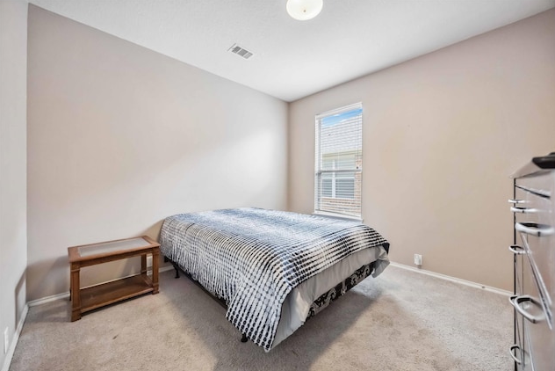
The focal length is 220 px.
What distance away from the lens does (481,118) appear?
7.41 ft

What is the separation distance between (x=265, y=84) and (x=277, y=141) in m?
1.00

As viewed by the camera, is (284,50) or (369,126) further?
(369,126)

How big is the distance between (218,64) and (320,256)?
2.73 meters

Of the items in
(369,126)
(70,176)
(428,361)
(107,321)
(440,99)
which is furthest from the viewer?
(369,126)

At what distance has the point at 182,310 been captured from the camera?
1891mm

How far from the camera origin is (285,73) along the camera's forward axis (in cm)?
315

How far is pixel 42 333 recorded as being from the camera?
1593mm

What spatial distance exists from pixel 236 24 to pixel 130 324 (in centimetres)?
280

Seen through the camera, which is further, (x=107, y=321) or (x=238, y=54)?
(x=238, y=54)

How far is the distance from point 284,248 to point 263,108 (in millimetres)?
2960

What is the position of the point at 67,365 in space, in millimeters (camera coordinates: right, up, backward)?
(-1265, -1080, -1331)

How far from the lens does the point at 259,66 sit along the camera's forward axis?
2.96 m

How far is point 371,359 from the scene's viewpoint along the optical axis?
1.37 m

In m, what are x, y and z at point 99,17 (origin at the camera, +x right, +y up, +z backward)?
(-1.69, 1.60, -2.10)

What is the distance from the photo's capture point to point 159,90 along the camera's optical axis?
2684mm

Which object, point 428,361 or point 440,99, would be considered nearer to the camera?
point 428,361

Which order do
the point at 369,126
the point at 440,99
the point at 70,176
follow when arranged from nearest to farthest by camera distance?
1. the point at 70,176
2. the point at 440,99
3. the point at 369,126

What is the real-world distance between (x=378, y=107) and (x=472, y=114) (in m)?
1.02

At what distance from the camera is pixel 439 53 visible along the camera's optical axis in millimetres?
2520

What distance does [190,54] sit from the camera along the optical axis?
268 centimetres

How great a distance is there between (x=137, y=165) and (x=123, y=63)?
1.12 meters

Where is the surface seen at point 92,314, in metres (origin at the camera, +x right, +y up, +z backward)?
(-1.53, -1.06, -1.83)
